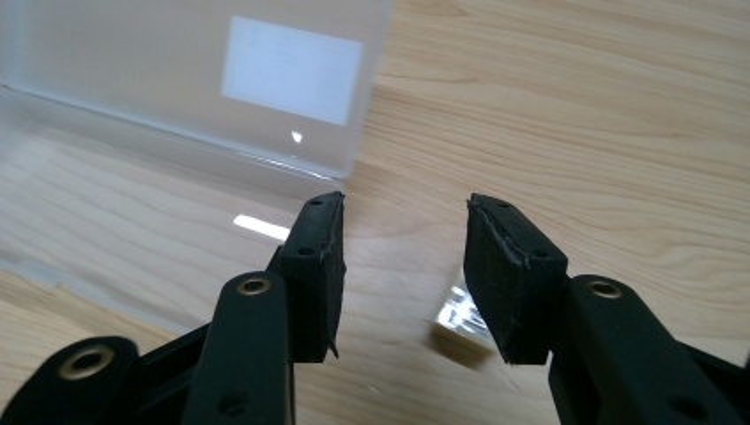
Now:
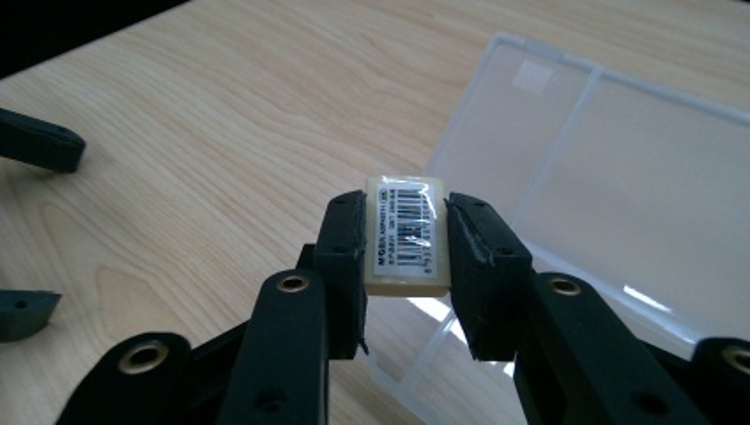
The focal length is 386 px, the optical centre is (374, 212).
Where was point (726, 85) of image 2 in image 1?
out of view
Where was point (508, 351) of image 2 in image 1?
on the gripper
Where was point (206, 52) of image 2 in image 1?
out of view
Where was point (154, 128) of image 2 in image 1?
out of view
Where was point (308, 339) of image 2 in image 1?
on the gripper
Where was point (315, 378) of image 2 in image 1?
on the gripper
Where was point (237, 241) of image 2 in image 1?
out of view
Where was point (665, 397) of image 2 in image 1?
on the gripper
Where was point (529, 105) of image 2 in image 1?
out of view
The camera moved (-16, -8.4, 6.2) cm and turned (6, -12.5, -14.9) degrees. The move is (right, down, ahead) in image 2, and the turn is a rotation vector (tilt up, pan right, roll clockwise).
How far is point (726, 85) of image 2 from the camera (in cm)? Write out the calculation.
Same point in image 1: out of view, so can't triangulate
Estimated depth ≈ 24.4 cm
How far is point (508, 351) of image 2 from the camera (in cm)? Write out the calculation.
Same point in image 1: it moves with the camera, so can't triangulate
Estimated depth ≈ 7.8 cm
